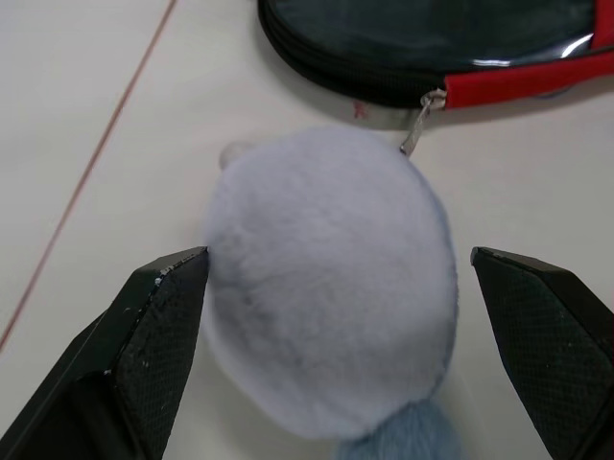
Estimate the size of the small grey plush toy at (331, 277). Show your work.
True span ≈ 7.9 cm
Edge pixels: (326, 437), (336, 127)
Span in the image = √((336 - 326)² + (437 - 127)²) = 310 px
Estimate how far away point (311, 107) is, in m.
0.166
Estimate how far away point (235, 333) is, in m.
0.091
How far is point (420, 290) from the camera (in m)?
0.086
